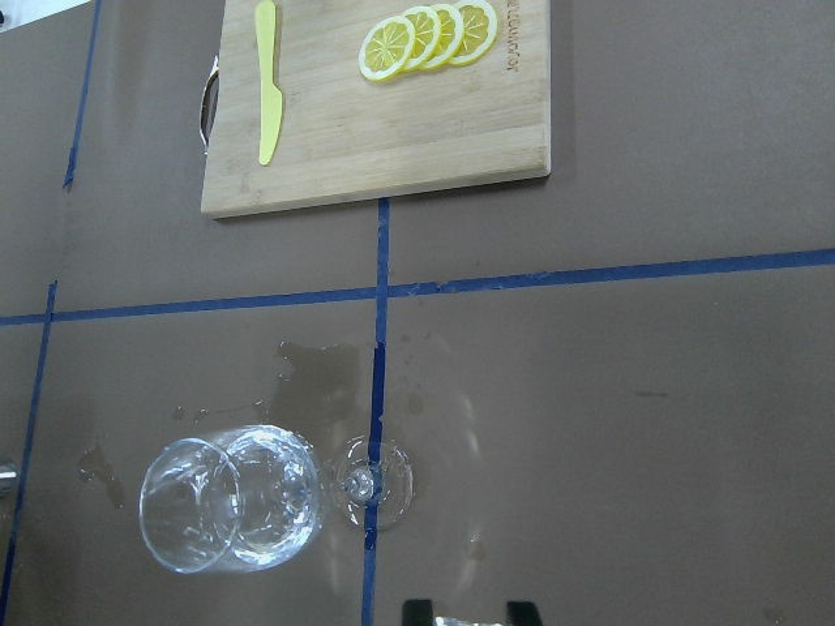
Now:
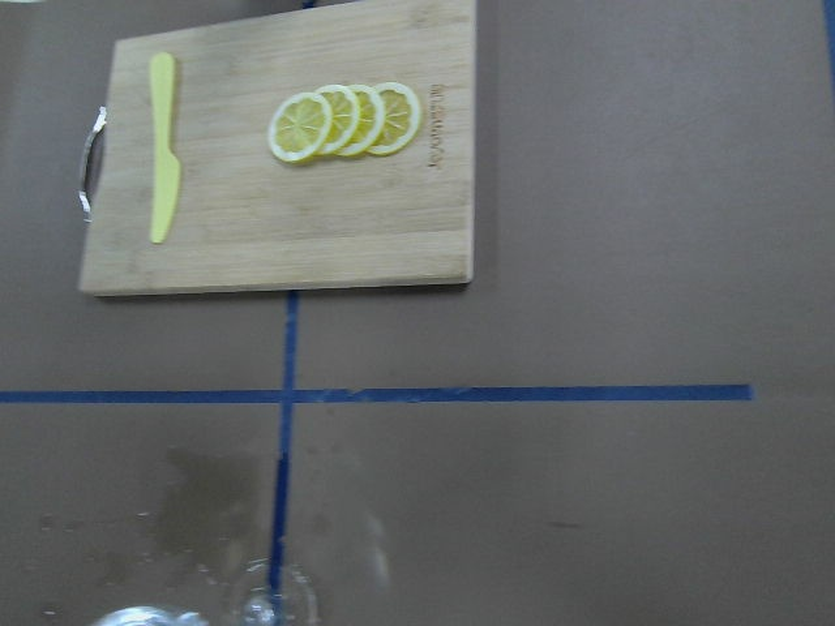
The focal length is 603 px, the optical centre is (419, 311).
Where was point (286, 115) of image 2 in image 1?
[374, 39]
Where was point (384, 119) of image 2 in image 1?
[463, 31]
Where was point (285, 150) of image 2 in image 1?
[373, 71]
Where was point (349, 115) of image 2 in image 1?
[430, 31]
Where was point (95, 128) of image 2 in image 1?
[210, 74]
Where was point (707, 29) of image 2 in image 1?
out of view
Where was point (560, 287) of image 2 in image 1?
[638, 171]
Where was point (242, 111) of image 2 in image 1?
[335, 42]
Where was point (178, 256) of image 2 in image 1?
[283, 175]
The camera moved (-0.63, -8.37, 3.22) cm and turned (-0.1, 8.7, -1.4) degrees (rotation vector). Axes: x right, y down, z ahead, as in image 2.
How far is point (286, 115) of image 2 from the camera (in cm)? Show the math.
Same point in image 1: (374, 39)
Lens distortion: small
Without the rotation = (374, 39) rotated by (0.1, -8.7, 1.4) degrees = (287, 29)
Disparity in y = 29 - 115 = -86 px
Pixels from centre = 29 - 311 = -282 px
Depth = (focal length * move down - pixels from centre * move ahead) / disparity = (603 * (-8.37) - (-282) * 3.22) / (-86) = (-5047.11 - (-908.04)) / (-86) = -4139.07 / (-86) = 48.1 cm
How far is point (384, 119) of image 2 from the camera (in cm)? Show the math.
Same point in image 1: (463, 31)
Lens distortion: small
Without the rotation = (463, 31) rotated by (0.1, -8.7, 1.4) degrees = (378, 30)
Disparity in y = 30 - 119 = -89 px
Pixels from centre = 30 - 311 = -281 px
Depth = (focal length * move down - pixels from centre * move ahead) / disparity = (603 * (-8.37) - (-281) * 3.22) / (-89) = (-5047.11 - (-904.82)) / (-89) = -4142.29 / (-89) = 46.5 cm
